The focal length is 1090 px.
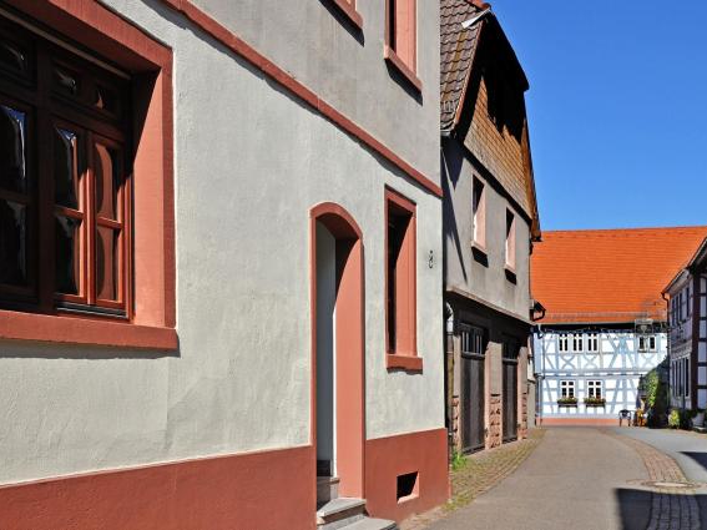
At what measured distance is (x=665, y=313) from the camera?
5105 centimetres

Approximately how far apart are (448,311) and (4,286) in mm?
10740

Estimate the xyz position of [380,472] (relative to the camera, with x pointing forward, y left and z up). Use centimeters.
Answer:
(1002, -25, -191)

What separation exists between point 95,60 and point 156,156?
0.63 meters

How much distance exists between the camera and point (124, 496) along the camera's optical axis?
213 inches

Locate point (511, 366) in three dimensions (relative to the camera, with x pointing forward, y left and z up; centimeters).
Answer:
(2391, -348, -222)

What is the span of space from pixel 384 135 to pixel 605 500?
5.26 meters

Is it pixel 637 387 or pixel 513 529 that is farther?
pixel 637 387

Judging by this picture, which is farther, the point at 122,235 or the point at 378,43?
the point at 378,43

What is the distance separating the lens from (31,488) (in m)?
4.65

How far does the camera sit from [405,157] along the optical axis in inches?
442

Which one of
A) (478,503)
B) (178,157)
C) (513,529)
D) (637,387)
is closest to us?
(178,157)

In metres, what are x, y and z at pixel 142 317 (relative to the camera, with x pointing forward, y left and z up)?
(5.95, 1.15, -0.29)

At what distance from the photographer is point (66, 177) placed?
17.8ft

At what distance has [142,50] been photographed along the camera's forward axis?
5.78 meters

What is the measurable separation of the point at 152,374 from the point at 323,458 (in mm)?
3957

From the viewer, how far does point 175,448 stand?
6046mm

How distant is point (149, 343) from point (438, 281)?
687 cm

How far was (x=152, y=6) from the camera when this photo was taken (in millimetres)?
5941

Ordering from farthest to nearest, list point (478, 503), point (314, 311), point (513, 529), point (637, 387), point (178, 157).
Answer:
point (637, 387) > point (478, 503) > point (513, 529) > point (314, 311) > point (178, 157)

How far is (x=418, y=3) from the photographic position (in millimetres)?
11771

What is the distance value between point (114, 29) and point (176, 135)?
872mm

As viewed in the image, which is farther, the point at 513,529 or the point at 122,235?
the point at 513,529
